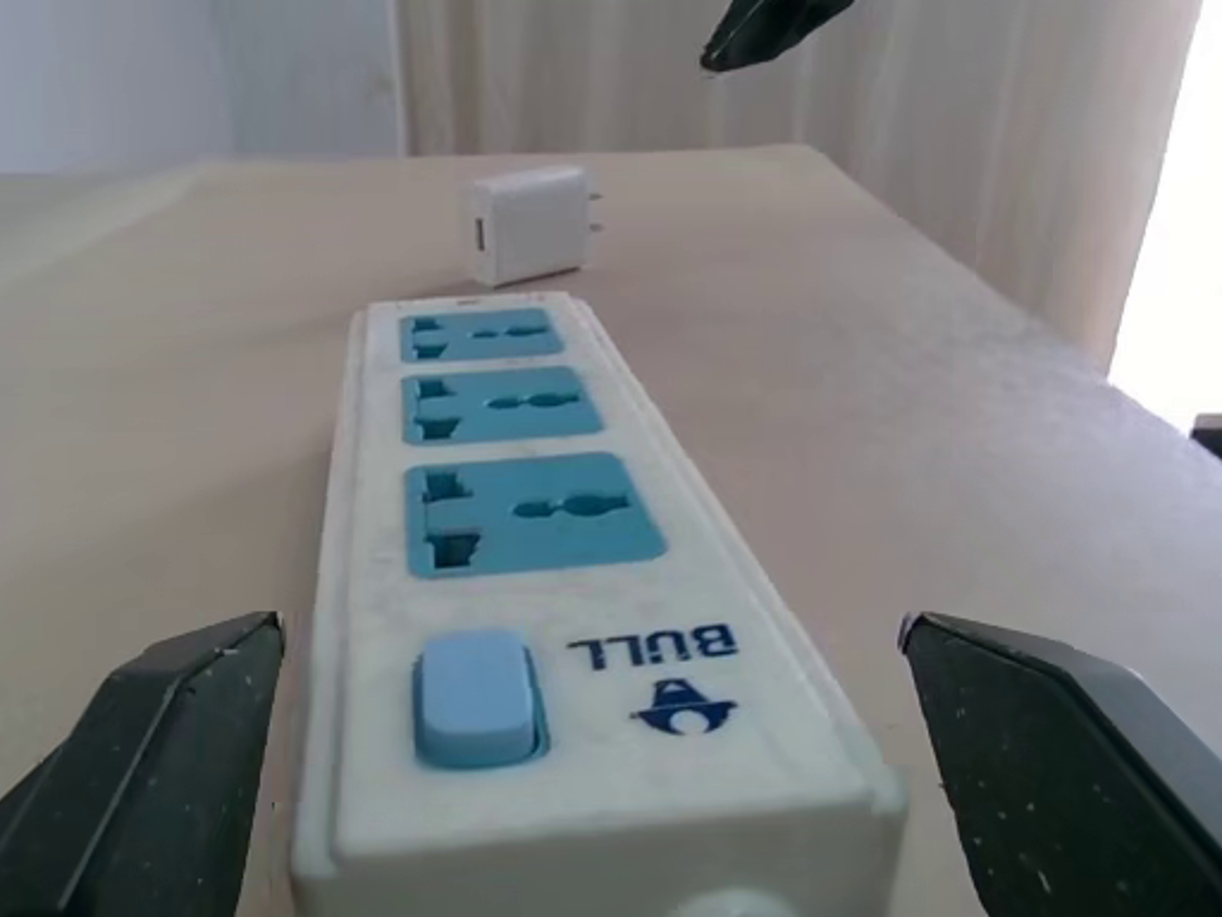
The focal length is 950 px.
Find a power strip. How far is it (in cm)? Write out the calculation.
Location: (550, 696)
Endpoints: (310, 689), (868, 741)
Size in the image = sqrt((868 - 310)**2 + (741 - 689)**2) = 560 px
True size ~ 5.7 cm
Depth = focal length * true size / size in the image = 950 * 5.7 / 560 = 9.7 cm
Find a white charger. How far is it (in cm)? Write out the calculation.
Location: (531, 223)
Endpoints: (461, 238), (590, 212)
Size in the image = sqrt((590 - 461)**2 + (238 - 212)**2) = 132 px
True size ~ 5.0 cm
Depth = focal length * true size / size in the image = 950 * 5.0 / 132 = 36.0 cm
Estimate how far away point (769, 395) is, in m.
0.26
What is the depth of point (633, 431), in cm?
16.2
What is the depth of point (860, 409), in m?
0.25
